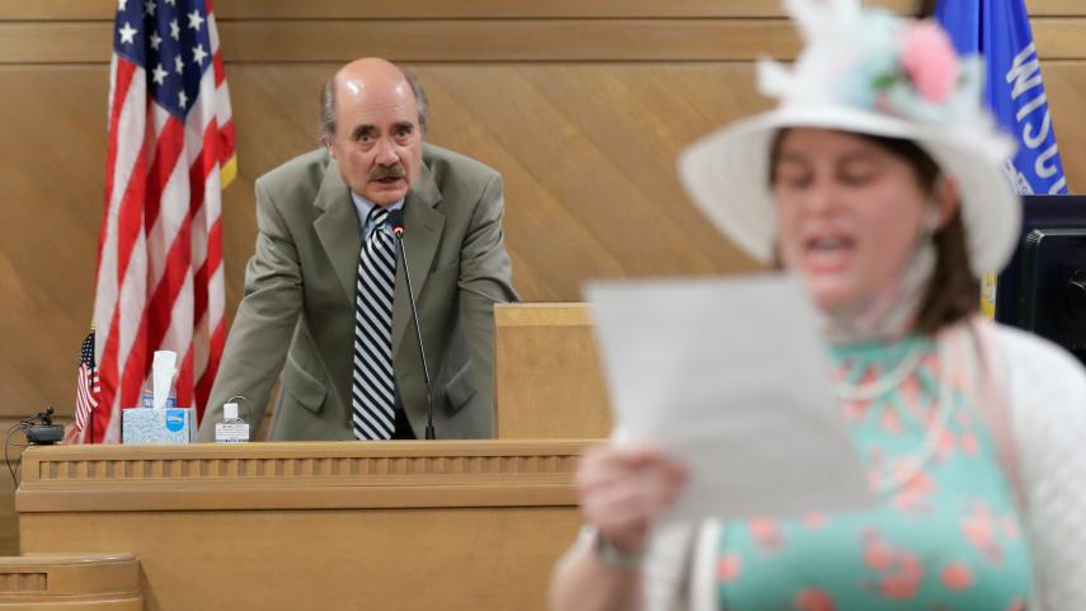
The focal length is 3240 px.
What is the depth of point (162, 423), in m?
6.856
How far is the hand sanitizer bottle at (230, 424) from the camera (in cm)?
692.1
